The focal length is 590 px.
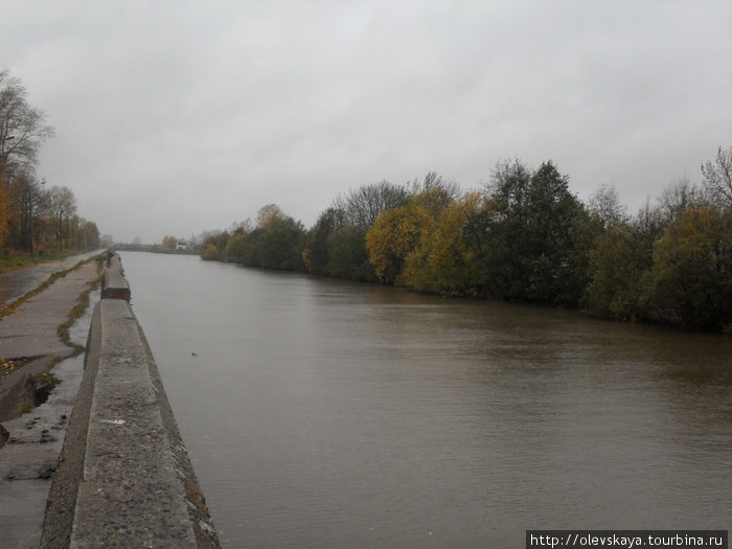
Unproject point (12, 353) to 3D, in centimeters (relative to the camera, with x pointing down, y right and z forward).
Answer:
(143, -636, 1055)

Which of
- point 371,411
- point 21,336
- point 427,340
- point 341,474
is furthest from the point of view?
point 427,340

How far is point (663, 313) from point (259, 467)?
1998cm

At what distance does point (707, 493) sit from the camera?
6.02 meters

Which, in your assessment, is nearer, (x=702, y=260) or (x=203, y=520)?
(x=203, y=520)

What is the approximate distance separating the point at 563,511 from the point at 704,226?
19.5 meters

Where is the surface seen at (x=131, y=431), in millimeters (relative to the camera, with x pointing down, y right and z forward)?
(1234, -1847, 4621)

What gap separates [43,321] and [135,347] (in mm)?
8481

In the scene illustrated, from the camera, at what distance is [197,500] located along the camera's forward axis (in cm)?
388

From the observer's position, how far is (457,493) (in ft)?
19.3

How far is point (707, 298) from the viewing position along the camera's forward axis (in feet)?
69.1

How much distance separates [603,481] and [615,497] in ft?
1.34

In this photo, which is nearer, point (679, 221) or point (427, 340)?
point (427, 340)

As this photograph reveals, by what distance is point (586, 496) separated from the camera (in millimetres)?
5844

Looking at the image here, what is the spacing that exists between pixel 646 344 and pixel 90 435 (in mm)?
16803

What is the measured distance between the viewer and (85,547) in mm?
2906

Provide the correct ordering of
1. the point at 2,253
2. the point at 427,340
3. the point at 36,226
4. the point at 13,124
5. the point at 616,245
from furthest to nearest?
the point at 36,226 → the point at 2,253 → the point at 13,124 → the point at 616,245 → the point at 427,340

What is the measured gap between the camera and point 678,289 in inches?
843

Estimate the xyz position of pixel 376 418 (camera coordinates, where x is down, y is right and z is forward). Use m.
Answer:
(2.08, 0.16, 8.45)

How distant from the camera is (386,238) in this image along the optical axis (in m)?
48.4

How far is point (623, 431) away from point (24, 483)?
7189mm

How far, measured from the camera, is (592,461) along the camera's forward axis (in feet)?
22.5

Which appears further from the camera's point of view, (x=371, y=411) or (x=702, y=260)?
(x=702, y=260)
